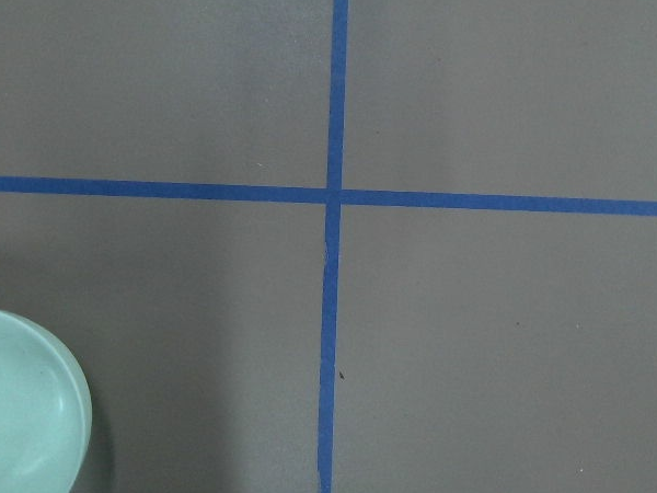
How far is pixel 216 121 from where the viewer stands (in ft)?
1.084

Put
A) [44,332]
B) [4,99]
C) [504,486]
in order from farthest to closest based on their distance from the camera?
1. [504,486]
2. [4,99]
3. [44,332]

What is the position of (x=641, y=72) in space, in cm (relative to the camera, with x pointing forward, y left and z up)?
(35.8, -22.0, 12.2)

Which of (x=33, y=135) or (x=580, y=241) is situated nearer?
(x=33, y=135)

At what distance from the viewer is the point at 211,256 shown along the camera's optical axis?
13.02 inches

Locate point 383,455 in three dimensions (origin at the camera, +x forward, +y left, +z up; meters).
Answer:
(0.342, -0.037, -0.141)

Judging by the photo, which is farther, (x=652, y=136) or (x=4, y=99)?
(x=652, y=136)

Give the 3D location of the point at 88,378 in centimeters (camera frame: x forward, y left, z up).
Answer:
(32.4, 15.6, -8.6)

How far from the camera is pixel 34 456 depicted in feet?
1.030

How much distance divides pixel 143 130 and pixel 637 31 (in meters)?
0.347

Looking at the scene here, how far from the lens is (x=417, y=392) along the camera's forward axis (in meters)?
0.344

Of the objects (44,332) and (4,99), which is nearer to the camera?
(44,332)

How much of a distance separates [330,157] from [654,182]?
23.0 centimetres

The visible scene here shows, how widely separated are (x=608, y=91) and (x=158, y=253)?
1.075 ft

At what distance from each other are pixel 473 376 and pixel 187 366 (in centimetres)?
19.3

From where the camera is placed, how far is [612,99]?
14.00 inches

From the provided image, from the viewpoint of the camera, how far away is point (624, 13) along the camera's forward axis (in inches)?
14.03

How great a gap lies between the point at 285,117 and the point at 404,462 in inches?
9.69

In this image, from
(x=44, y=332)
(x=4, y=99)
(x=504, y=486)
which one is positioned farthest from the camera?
(x=504, y=486)

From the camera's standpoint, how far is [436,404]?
0.345m

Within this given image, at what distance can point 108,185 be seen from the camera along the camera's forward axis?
1.064ft

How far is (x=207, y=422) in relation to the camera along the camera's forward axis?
331 millimetres

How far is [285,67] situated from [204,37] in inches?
2.20
